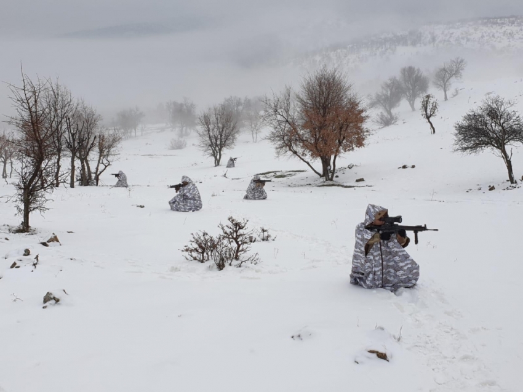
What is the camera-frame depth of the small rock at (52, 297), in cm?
364.6
